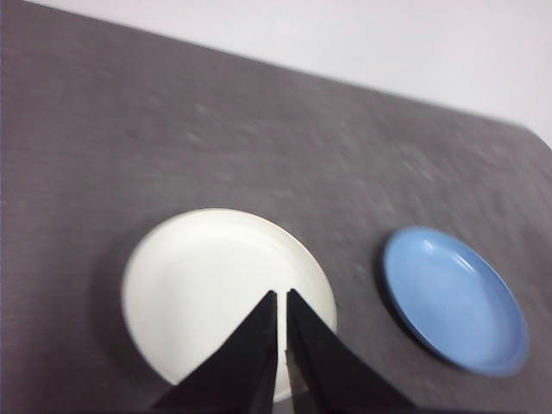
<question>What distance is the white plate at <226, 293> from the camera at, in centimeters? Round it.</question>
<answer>The camera is 39 cm from the white plate at <226, 293>.</answer>
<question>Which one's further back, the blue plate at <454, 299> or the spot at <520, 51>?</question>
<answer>The spot at <520, 51>, by depth.</answer>
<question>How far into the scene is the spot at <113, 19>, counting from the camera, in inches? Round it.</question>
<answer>Somewhere near 25 in.</answer>
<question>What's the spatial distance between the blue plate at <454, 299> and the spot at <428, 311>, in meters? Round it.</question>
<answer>About 0.06 m, straight-line.</answer>
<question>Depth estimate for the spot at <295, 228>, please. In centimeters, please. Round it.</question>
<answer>It's 49 cm away.</answer>
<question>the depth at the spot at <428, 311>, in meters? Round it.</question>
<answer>Its depth is about 0.47 m.</answer>
